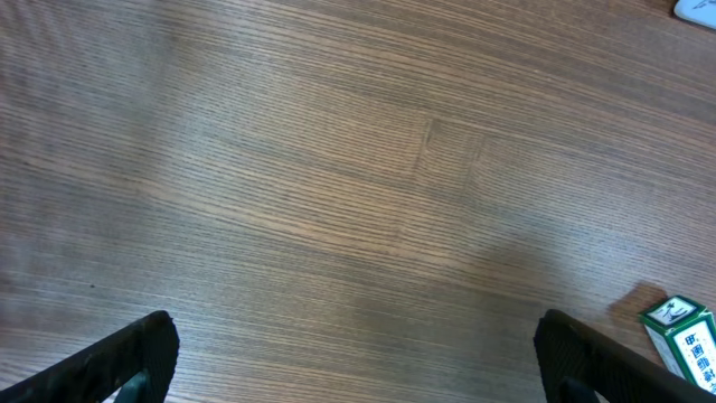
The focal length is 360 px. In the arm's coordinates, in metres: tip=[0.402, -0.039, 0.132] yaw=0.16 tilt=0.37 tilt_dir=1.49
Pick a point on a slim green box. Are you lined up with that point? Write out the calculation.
Slim green box: pixel (677, 320)
Spot straight below the gripper: (336, 232)
Gap right in the picture ≈ 0.237 m
Gap up in the picture ≈ -0.061 m
Picture right, in the arm's axes = (cos(yaw), sin(yaw)) = (cos(0.16), sin(0.16)) = (0.987, 0.159)
Picture up, in the arm's axes = (-sin(yaw), cos(yaw)) = (-0.159, 0.987)
Move = gap right · picture right + gap up · picture up = 0.237 · (0.987, 0.159) + (-0.061) · (-0.159, 0.987) = (0.244, -0.023) m
New position = tip + move = (0.402, -0.039) + (0.244, -0.023) = (0.646, -0.062) m
Distance to move = √(0.244² + (-0.023)²) = 0.245 m
Lined up (within 0.02 m)? 0.245 ≥ 0.02, so no
